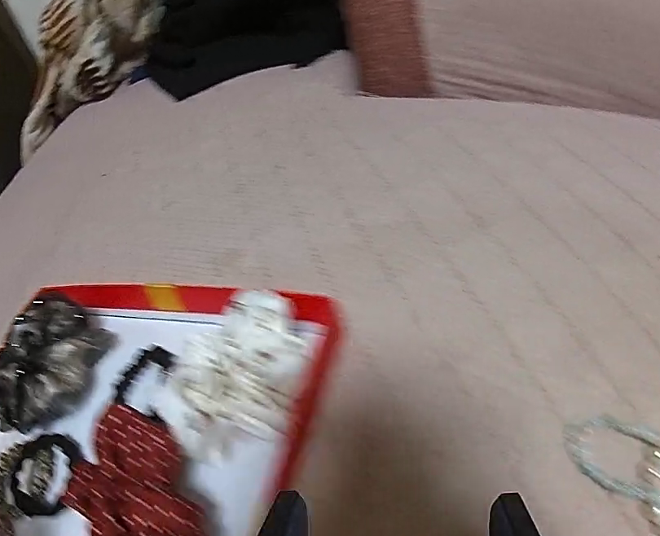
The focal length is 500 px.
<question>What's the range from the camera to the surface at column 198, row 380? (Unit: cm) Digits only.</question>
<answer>22.6</answer>
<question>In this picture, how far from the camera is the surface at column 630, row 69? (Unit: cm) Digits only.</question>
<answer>36.4</answer>
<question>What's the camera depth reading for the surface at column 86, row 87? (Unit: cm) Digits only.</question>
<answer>68.6</answer>
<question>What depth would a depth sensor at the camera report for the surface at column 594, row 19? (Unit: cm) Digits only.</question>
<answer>35.6</answer>
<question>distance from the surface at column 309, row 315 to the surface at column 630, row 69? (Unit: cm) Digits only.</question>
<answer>35.6</answer>
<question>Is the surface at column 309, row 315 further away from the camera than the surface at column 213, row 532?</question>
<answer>yes</answer>
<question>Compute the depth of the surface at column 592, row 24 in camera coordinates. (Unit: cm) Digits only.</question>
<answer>35.9</answer>
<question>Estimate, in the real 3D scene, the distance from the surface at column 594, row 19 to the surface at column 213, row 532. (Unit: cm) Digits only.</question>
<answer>47.1</answer>
